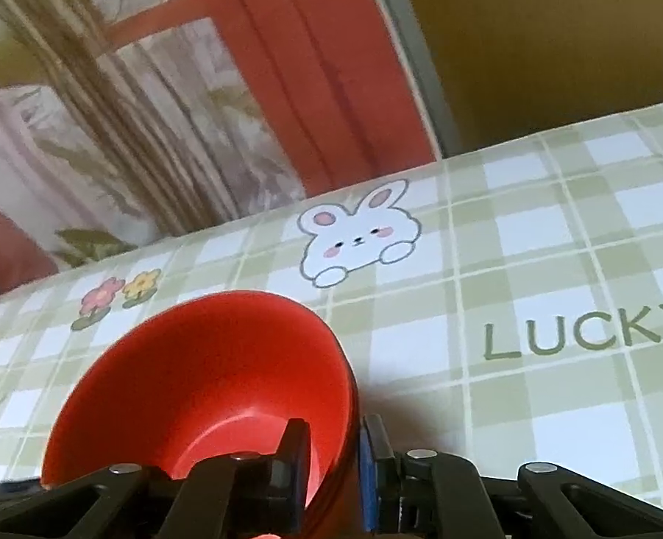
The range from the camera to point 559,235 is 10.3 inches.
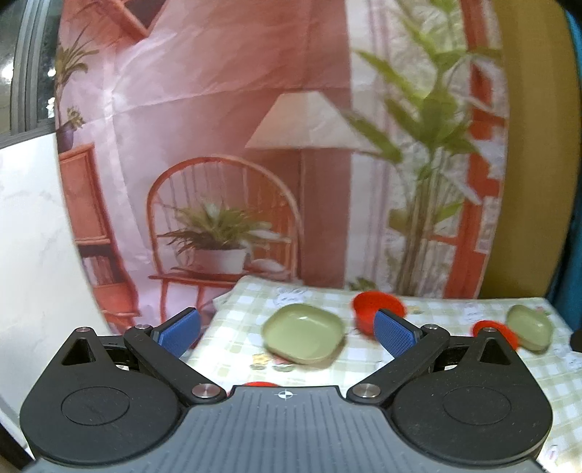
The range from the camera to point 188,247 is 28.6 inches.
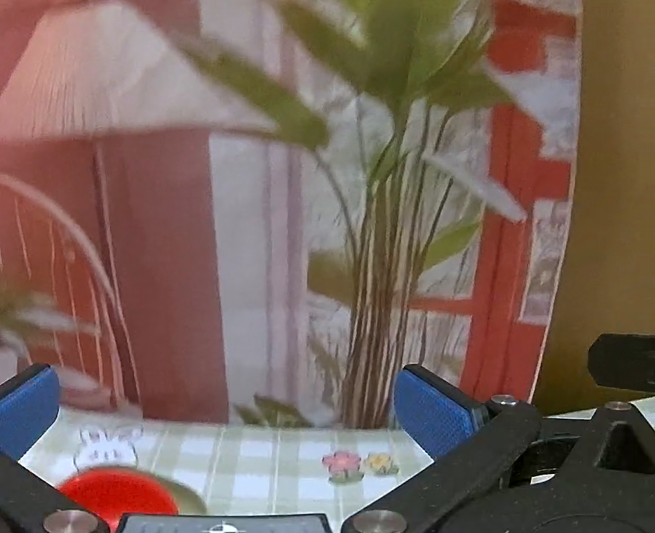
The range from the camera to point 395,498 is 2.8 inches.
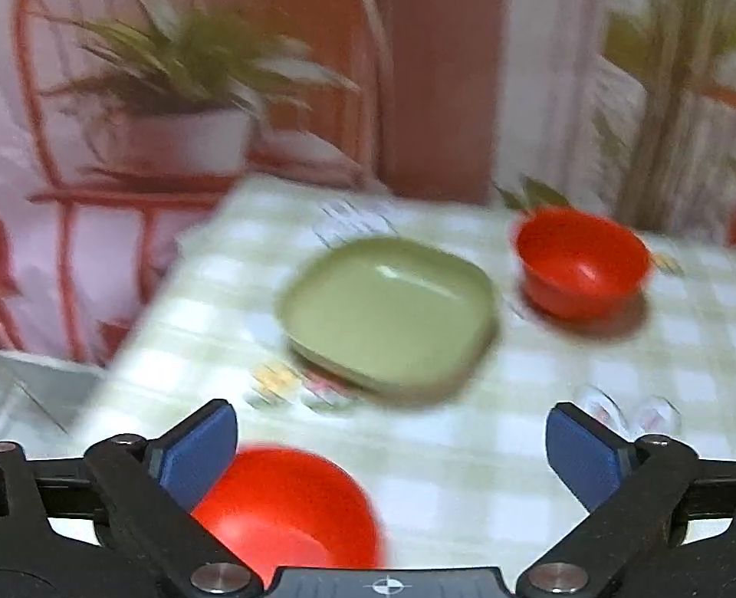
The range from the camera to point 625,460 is 3.8 inches.
